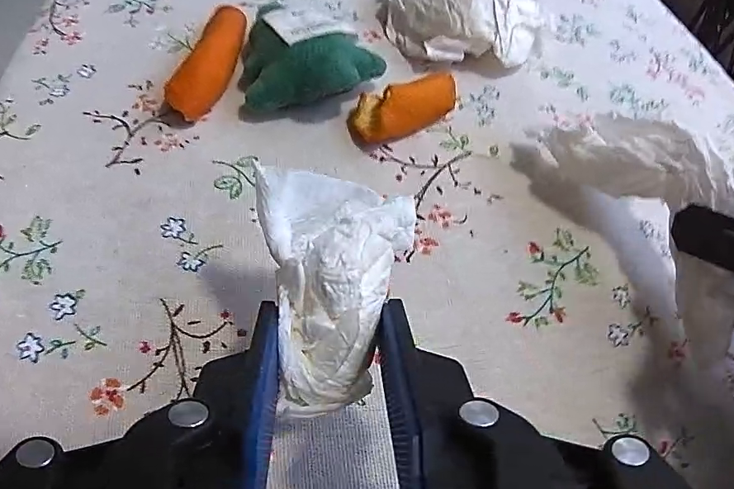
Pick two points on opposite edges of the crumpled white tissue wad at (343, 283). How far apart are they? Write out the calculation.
Real size ≈ 5.5 cm
Opposite edges: (332, 177), (356, 399)
Size in the image = √((356 − 332)² + (399 − 177)²) = 223 px
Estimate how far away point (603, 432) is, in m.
0.134
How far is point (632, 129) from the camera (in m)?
0.172
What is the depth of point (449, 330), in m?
0.156
